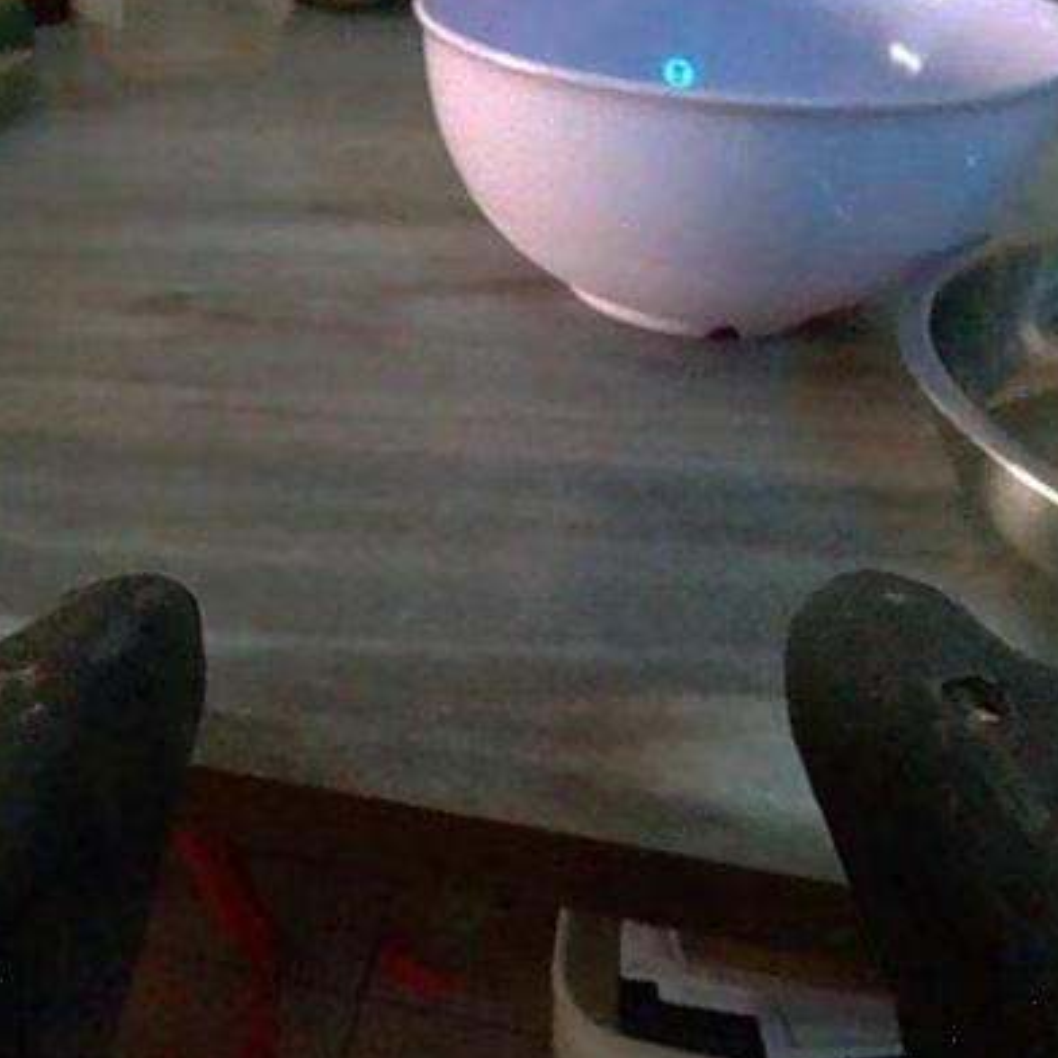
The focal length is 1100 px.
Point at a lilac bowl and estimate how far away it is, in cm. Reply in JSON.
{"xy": [748, 114], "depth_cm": 19.4}
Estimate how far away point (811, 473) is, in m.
0.23
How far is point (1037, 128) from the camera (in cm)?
20.7
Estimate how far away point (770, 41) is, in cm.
29.4
